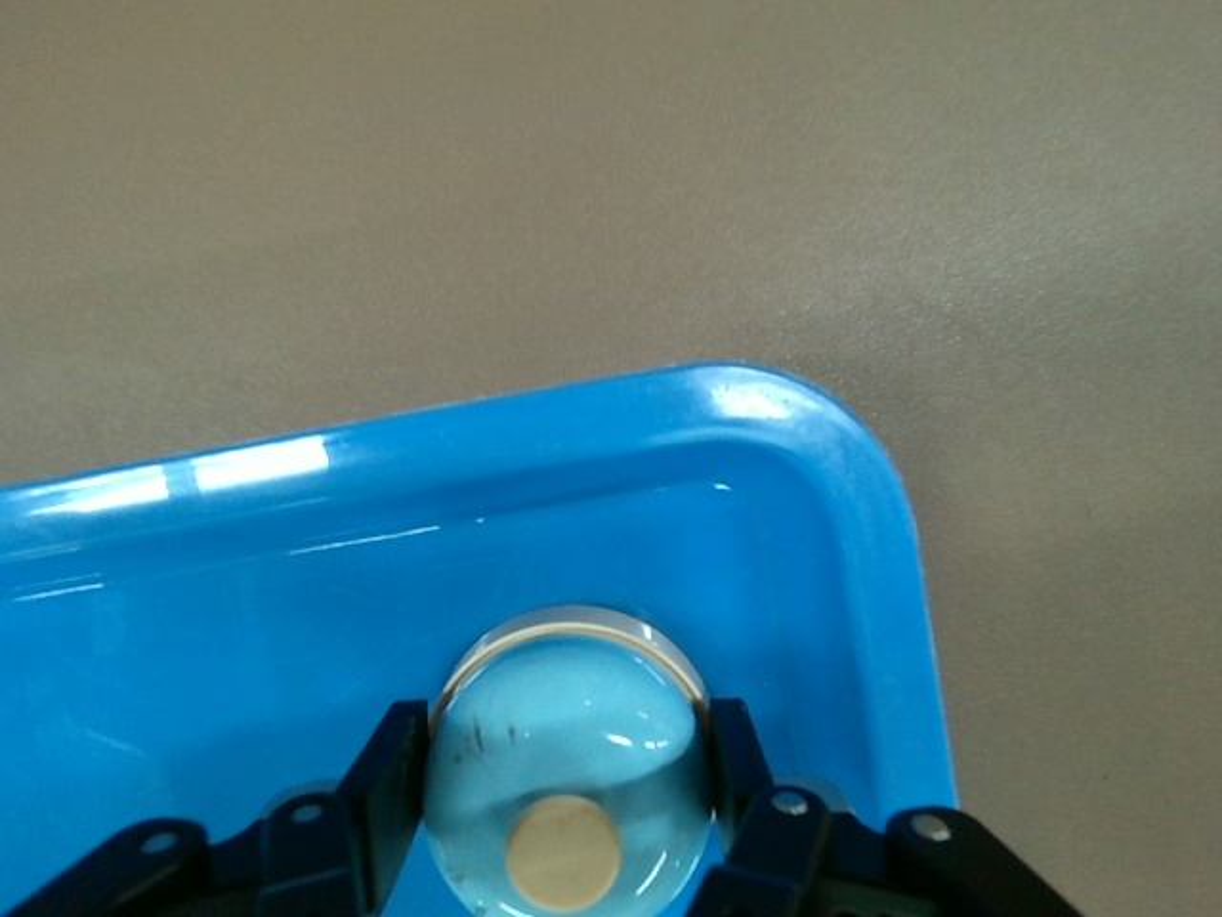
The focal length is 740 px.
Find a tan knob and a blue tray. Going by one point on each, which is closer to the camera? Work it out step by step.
Tan knob: pixel (562, 849), depth: about 12.4 cm
Blue tray: pixel (218, 616), depth: about 16.7 cm
Comparison: 12.4 < 16.7
Closer to the camera: tan knob
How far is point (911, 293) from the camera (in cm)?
15.9
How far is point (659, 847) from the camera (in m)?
0.131
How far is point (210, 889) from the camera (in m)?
0.103
